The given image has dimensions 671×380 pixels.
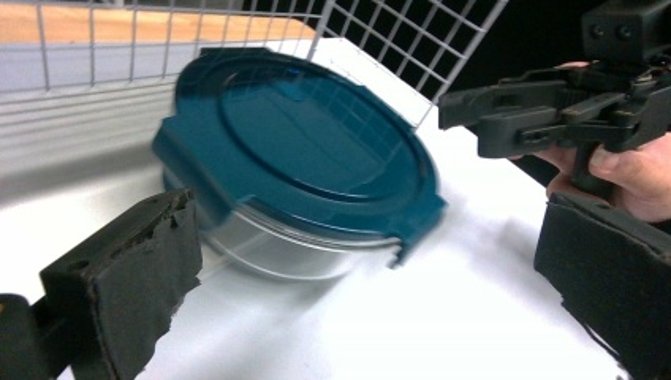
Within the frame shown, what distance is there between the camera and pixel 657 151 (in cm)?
21.1

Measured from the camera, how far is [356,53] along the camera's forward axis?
549mm

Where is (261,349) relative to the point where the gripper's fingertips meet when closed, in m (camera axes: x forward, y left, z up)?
(0.059, 0.047, -0.074)

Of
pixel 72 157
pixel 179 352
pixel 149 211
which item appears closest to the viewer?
pixel 149 211

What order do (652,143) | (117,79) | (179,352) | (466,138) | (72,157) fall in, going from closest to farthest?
(179,352) → (72,157) → (652,143) → (117,79) → (466,138)

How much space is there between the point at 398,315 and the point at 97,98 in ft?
0.795

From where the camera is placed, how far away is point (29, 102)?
199 millimetres

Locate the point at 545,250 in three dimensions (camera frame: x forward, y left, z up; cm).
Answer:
(8.8, -5.4, -1.6)

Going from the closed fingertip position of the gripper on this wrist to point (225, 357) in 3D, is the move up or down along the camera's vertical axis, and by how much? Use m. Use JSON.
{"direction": "down", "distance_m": 0.073}

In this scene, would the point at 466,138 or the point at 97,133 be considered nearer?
the point at 97,133

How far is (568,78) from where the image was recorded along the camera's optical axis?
8.86 inches

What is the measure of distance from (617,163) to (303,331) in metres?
0.211

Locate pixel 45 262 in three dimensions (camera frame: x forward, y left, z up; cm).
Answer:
(14.5, 12.3, -3.1)

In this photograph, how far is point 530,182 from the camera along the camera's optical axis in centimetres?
47.5

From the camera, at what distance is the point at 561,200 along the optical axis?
0.084m

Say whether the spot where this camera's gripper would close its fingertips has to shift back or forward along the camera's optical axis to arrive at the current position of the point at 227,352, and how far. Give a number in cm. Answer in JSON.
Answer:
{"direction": "forward", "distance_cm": 5.2}

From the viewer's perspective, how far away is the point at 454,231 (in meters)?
0.313

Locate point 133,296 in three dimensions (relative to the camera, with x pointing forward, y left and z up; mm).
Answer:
(57, 34, -18)

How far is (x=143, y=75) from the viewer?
0.260m

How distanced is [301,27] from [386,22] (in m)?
0.194

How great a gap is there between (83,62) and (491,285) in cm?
35.4

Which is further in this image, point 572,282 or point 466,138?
point 466,138

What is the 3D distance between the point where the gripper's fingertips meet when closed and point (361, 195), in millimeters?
58

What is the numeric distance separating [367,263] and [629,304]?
0.180 m

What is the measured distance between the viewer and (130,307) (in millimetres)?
57

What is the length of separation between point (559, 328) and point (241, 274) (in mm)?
260

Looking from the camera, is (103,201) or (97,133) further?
(97,133)
